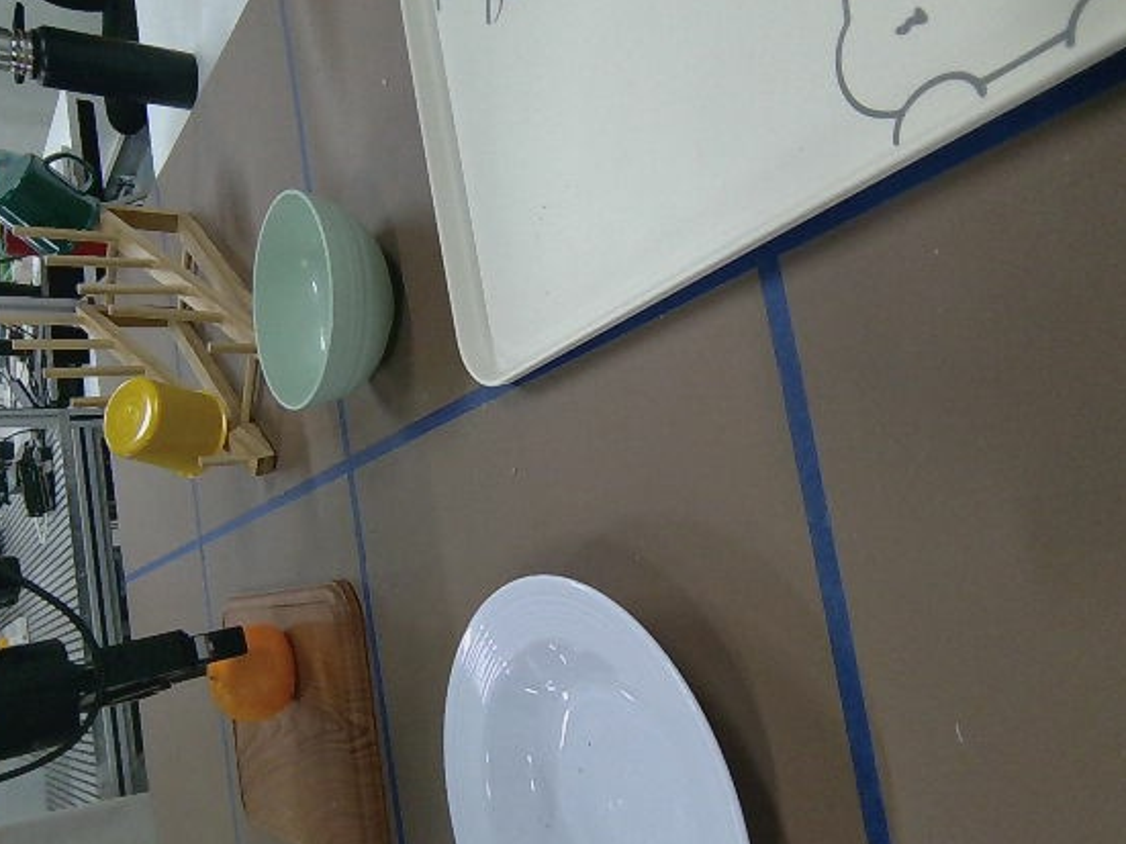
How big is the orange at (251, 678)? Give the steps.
Real size ≈ 7.1 cm
Endpoints: (221, 709), (289, 641)
Size in the image = sqrt((289 - 221)^2 + (709 - 641)^2) = 96 px
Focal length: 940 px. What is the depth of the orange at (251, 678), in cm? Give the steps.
Distance = focal length * real size / size in the image = 940 * 7.1 / 96 = 69.5 cm
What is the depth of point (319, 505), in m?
0.721
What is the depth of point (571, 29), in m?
0.430
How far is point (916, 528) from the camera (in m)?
0.309
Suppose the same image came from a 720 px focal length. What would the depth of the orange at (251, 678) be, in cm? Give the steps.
Distance = focal length * real size / size in the image = 720 * 7.1 / 96 = 53.2 cm
